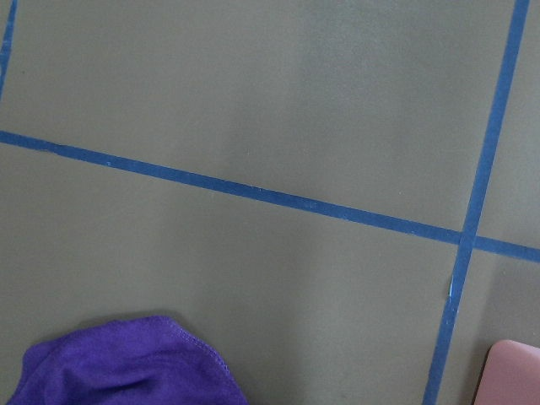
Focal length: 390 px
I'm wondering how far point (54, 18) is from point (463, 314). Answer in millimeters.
about 402 mm

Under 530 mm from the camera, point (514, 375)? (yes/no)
yes

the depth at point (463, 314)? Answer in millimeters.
about 290 mm

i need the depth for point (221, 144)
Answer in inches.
about 12.2 in

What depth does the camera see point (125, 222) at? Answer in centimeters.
about 31.7 cm

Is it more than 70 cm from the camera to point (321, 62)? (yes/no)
no

